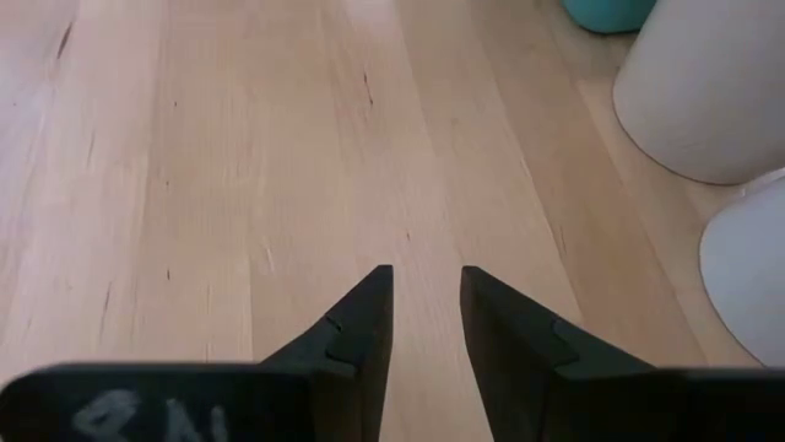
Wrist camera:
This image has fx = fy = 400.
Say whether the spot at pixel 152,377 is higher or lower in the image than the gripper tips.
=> Lower
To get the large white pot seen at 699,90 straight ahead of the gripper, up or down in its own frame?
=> Up
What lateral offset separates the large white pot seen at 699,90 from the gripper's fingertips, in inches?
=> Right by 5.0 inches
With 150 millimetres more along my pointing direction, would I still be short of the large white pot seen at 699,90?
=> Nope
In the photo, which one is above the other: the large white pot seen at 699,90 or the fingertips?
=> The large white pot seen at 699,90
